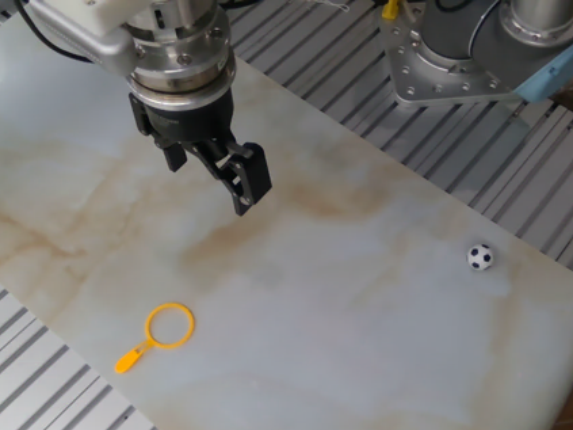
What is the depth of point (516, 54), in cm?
85.9
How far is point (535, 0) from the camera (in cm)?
78.1
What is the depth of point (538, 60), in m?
0.851
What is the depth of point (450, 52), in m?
0.980
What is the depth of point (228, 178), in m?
0.578
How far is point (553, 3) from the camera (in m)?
0.773
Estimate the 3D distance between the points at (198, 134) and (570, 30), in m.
0.552
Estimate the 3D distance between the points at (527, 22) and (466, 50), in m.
0.137
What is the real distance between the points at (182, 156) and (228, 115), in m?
0.136
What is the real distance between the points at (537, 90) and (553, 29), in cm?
9.0
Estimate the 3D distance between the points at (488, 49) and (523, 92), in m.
0.081
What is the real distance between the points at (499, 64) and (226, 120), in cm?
51.5
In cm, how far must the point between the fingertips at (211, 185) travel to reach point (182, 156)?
4.5
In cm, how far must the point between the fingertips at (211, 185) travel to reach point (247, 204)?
6.1
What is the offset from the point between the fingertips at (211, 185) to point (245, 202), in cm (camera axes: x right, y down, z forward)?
4.1, 2.1, -4.2
